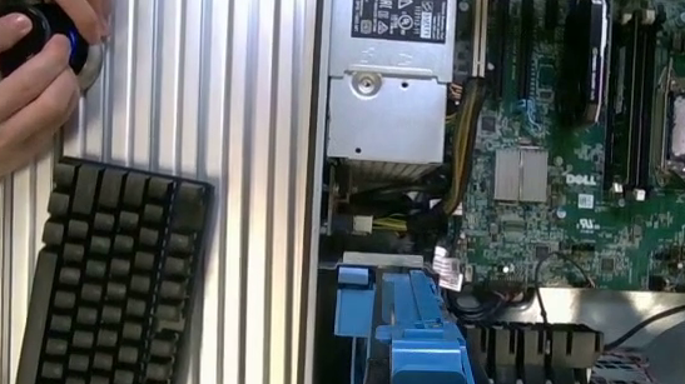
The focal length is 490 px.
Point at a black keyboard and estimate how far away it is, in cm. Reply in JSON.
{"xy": [118, 262], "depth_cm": 39.0}
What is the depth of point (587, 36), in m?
0.352
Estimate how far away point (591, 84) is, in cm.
34.9
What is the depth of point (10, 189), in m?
0.420
